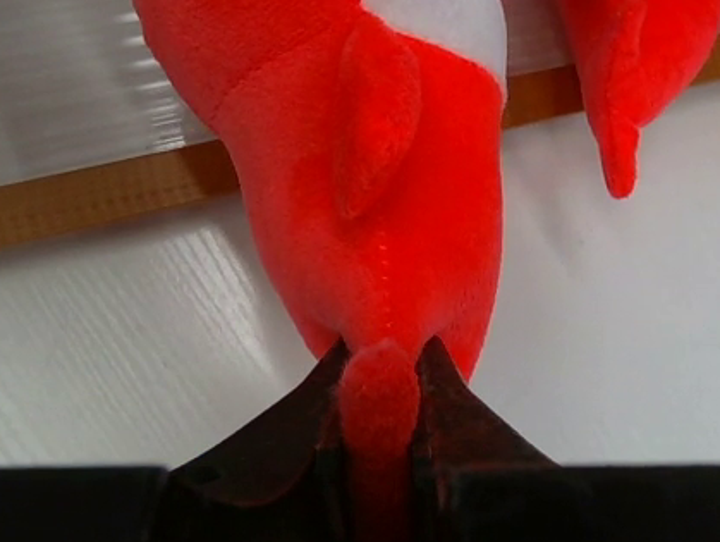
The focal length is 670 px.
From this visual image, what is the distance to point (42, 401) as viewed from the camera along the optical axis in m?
0.25

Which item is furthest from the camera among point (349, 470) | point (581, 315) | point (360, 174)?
point (581, 315)

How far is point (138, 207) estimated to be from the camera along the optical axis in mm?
241

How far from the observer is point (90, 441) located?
24.7cm

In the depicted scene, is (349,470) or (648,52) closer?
(349,470)

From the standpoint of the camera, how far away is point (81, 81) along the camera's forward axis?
0.845ft

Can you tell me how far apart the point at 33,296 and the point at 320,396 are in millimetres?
184

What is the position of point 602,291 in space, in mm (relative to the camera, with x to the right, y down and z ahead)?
(105, 9, 283)

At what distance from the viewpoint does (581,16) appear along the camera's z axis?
227 mm

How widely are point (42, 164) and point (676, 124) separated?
0.27 meters

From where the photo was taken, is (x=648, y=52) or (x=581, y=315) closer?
(x=648, y=52)

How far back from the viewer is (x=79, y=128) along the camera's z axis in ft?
0.83

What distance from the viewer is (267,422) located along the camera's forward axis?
0.10 meters

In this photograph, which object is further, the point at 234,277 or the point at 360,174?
the point at 234,277

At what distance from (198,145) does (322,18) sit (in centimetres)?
13.1

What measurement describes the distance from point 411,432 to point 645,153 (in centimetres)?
25.0

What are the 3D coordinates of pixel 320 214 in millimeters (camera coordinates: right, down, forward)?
(-7, -10, 122)

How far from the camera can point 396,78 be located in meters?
0.12

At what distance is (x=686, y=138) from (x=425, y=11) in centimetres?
22.2

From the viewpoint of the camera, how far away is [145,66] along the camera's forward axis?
260mm

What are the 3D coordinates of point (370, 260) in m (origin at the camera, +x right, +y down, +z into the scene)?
(0.002, -0.002, 0.117)

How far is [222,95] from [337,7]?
0.03 m

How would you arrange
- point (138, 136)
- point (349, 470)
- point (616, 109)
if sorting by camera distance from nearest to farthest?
point (349, 470) → point (616, 109) → point (138, 136)
